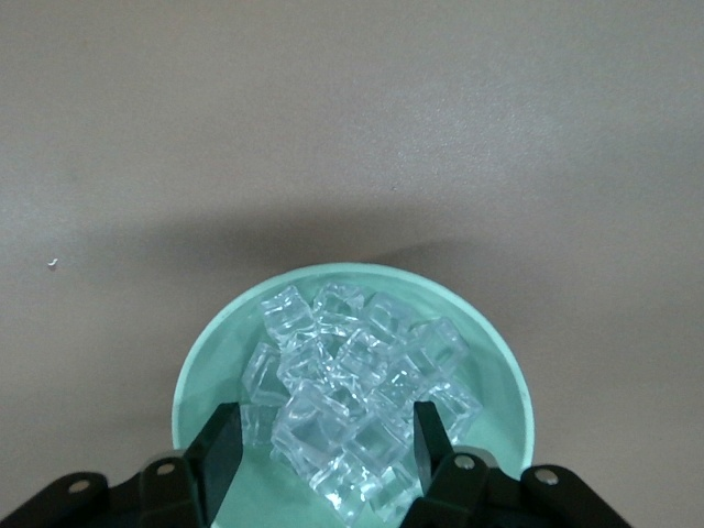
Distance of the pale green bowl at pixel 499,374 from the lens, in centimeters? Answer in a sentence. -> The pale green bowl at pixel 499,374 appears at a camera distance of 16.2 centimeters.
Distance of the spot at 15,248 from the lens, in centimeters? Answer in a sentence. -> The spot at 15,248 appears at a camera distance of 20.7 centimeters.
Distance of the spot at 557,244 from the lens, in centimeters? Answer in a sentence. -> The spot at 557,244 appears at a camera distance of 19.4 centimeters.
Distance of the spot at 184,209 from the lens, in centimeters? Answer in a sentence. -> The spot at 184,209 appears at a camera distance of 19.9 centimeters.
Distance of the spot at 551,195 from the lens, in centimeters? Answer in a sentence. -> The spot at 551,195 appears at a camera distance of 19.0 centimeters.
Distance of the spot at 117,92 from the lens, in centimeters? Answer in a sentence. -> The spot at 117,92 appears at a camera distance of 19.1 centimeters.
